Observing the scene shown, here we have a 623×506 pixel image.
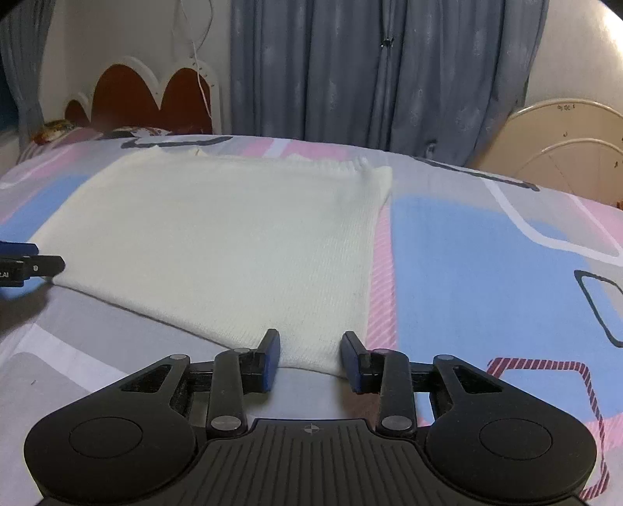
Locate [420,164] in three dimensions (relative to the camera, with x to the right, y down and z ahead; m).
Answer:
(0.162, -0.159, 0.387)

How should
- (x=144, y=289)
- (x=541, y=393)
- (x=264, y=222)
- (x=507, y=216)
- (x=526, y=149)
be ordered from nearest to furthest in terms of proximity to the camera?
(x=541, y=393)
(x=144, y=289)
(x=264, y=222)
(x=507, y=216)
(x=526, y=149)

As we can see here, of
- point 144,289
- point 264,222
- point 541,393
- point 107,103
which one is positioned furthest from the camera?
point 107,103

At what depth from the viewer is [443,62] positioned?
0.824 m

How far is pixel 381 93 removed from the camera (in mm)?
1015

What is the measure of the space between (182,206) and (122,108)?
162.6 cm

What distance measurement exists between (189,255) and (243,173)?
145mm

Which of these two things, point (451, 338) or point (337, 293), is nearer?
point (451, 338)

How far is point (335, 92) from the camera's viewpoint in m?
1.059

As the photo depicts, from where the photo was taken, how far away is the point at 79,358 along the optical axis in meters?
0.135

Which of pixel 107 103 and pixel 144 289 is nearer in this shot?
pixel 144 289

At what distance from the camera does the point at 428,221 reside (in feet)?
0.852

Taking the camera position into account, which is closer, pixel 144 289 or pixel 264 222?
pixel 144 289

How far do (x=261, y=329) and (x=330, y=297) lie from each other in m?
0.049

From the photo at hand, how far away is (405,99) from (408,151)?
0.230 meters

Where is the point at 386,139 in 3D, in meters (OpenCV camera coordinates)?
(0.324, -0.569, 1.129)

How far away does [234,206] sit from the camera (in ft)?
0.861

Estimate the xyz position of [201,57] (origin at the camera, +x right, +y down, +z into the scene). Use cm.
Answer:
(-55.4, -106.7, 107.0)

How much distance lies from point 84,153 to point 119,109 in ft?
3.999

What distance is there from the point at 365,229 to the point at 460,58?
3.690 ft

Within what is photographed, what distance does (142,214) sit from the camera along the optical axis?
25.3 centimetres

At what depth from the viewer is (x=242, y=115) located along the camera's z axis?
1182mm

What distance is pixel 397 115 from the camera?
1.033 meters
